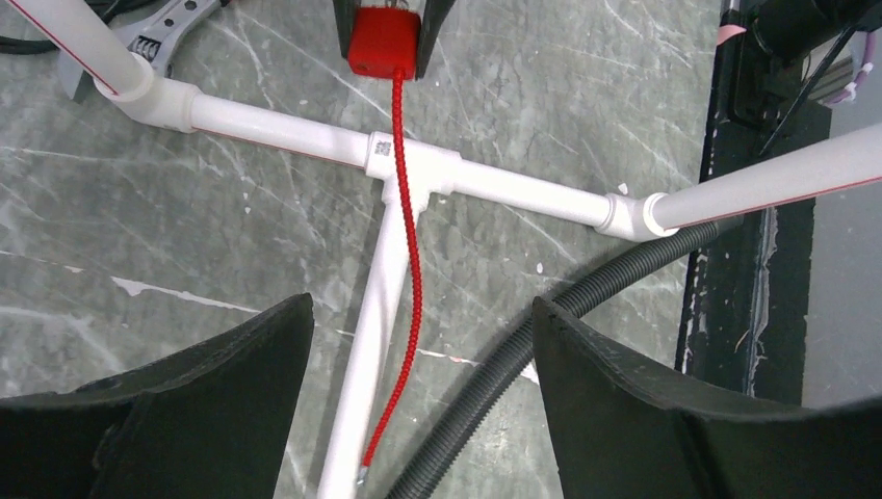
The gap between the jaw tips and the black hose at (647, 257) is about 26.8 centimeters.
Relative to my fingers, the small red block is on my left.
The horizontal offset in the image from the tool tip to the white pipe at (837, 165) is 18.9 centimeters to the right.
